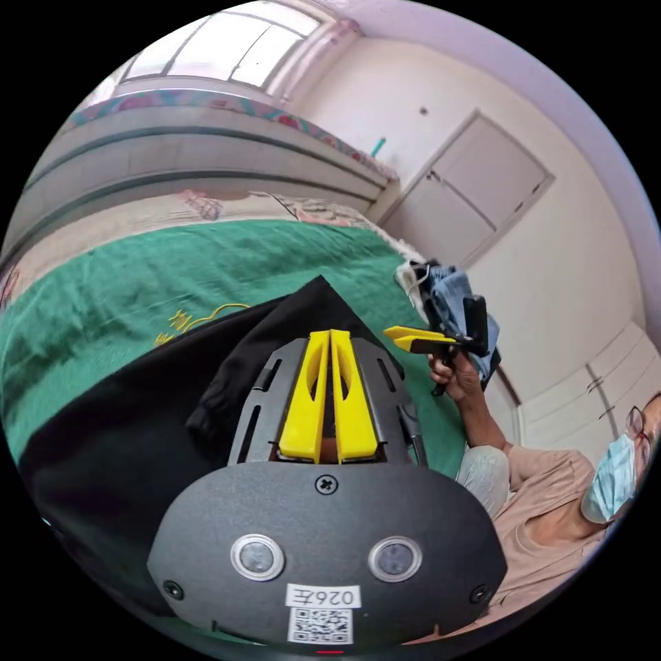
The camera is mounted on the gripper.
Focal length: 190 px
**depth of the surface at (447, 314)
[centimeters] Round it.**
72

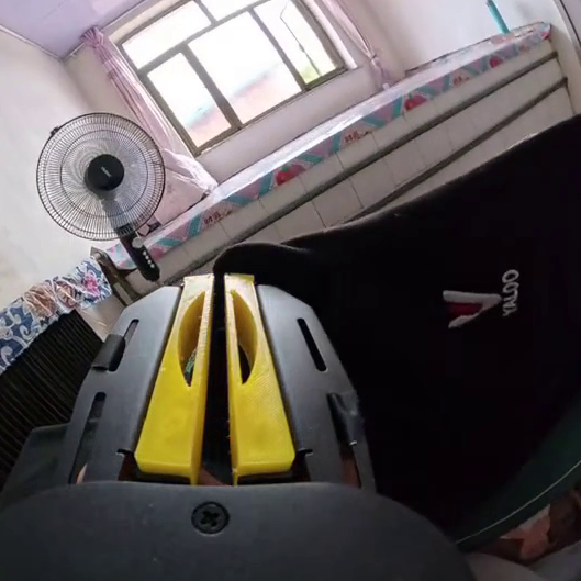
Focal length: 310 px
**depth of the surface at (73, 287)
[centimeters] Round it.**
134

